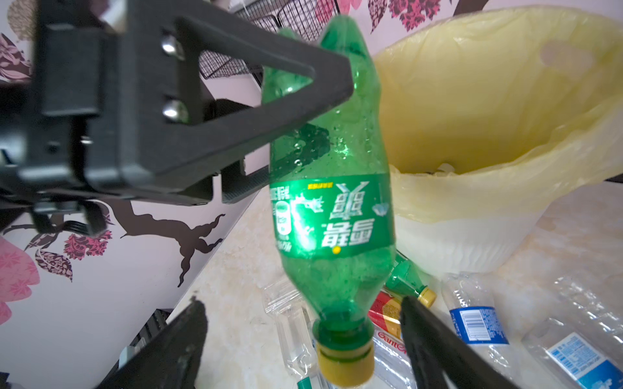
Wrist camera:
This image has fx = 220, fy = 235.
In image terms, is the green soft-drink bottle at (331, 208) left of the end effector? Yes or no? no
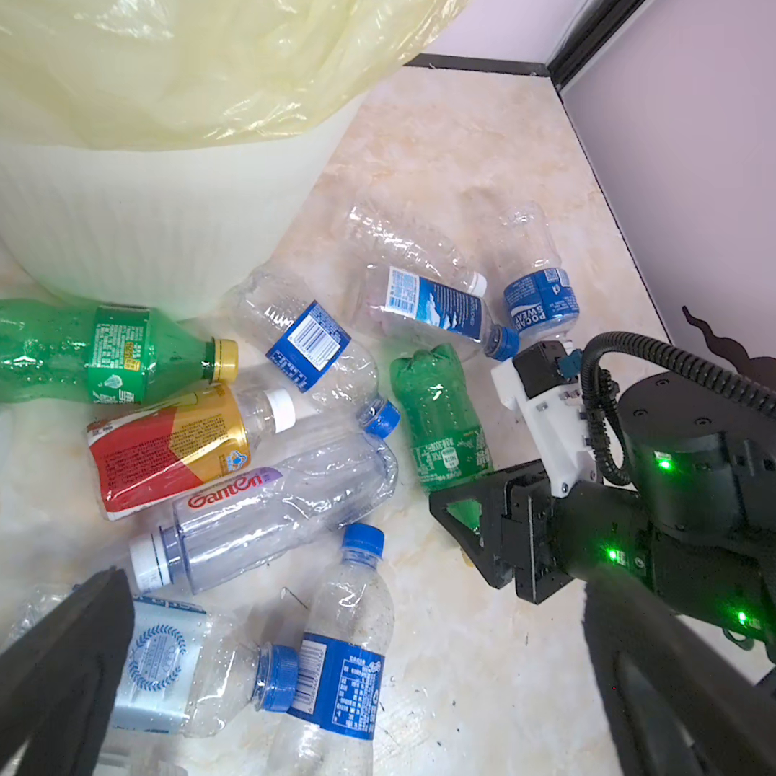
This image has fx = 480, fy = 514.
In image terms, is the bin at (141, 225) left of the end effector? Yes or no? yes
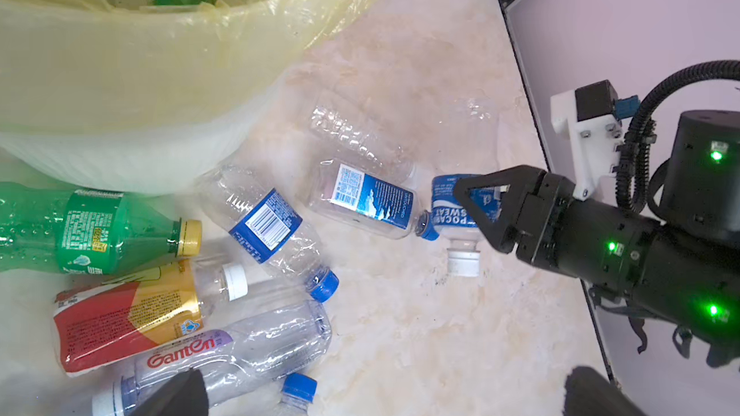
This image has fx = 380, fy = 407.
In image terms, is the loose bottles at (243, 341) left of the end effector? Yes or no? yes
